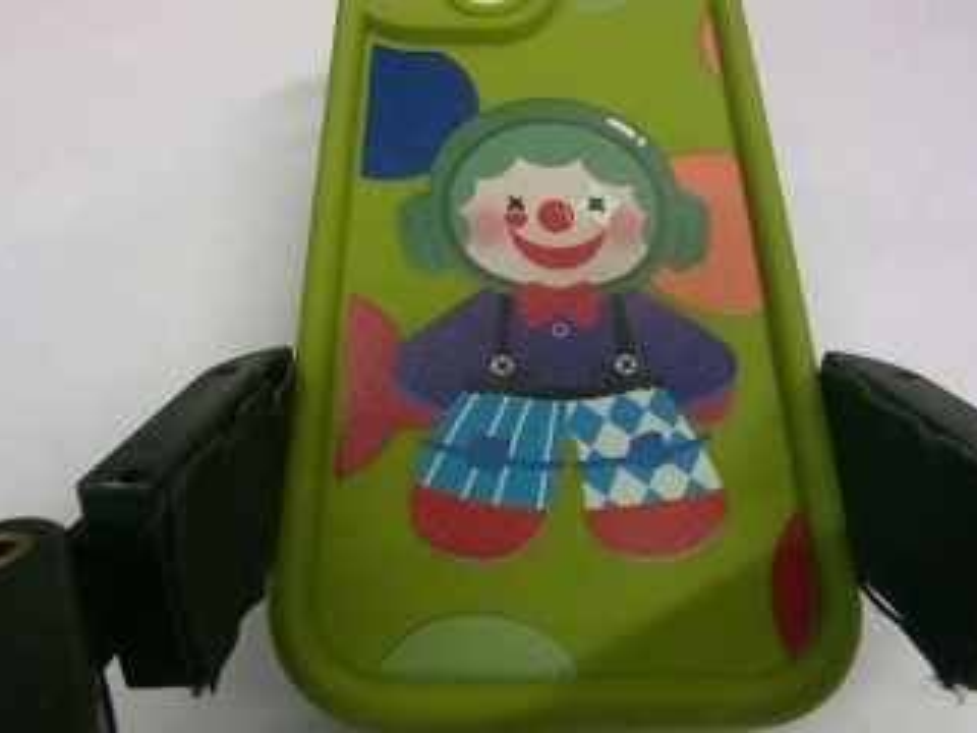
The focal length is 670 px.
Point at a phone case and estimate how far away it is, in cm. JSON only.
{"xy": [560, 557], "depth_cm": 8.0}
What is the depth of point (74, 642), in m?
0.047
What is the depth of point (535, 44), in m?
0.111
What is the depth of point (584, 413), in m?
0.086
